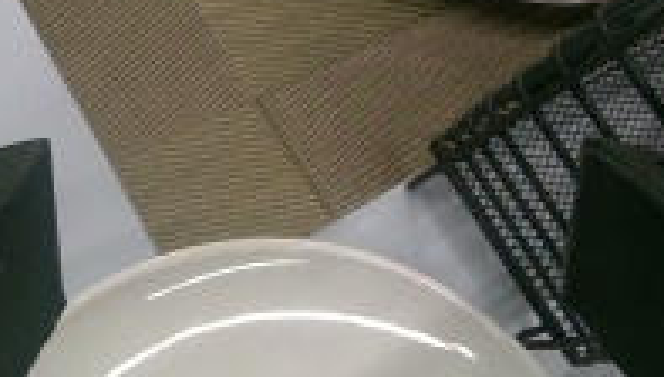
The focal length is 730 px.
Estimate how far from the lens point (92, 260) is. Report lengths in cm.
22
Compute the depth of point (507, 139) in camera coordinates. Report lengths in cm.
21
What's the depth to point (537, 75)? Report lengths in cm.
19
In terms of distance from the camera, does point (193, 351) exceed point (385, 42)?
Nope
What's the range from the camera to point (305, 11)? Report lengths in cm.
27
